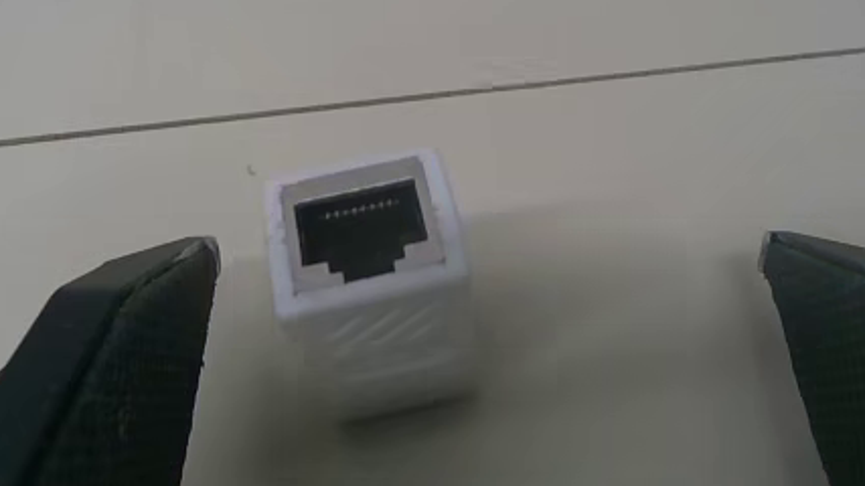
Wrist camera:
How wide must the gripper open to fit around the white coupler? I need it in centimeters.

approximately 2.1 cm

